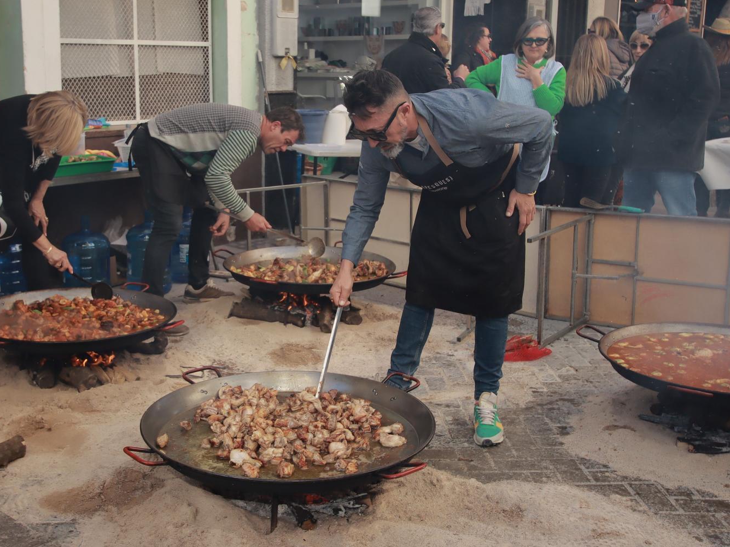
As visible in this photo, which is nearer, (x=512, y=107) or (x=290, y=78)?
(x=512, y=107)

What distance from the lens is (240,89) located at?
29.0 ft

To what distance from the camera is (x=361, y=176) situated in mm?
4245

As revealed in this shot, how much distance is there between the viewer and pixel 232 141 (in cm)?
603

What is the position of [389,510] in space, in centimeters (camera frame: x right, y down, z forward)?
(10, 100, 365)

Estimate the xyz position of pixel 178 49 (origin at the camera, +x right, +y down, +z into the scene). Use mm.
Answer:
(-1911, -2301, 8583)

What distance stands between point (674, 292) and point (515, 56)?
227 centimetres

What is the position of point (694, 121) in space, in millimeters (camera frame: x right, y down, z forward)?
(2489, -1156, 6661)

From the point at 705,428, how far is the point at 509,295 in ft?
4.41

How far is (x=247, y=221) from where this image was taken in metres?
6.21

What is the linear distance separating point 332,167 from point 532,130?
6.26 metres

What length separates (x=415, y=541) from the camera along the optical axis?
3.45m

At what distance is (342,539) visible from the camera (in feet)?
11.3

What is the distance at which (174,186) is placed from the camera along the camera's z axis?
248 inches

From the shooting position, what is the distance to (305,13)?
47.6 ft

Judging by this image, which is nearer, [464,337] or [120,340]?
[120,340]

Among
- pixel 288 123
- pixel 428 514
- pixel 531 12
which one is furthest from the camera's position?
pixel 531 12

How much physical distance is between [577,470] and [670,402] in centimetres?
94

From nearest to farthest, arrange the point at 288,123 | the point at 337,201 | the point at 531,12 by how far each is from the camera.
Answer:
the point at 288,123
the point at 337,201
the point at 531,12

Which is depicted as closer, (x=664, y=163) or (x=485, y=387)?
(x=485, y=387)

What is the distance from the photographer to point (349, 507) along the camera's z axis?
3667 millimetres

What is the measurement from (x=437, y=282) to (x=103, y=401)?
2.05 meters

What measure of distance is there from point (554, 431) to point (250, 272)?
2725 mm
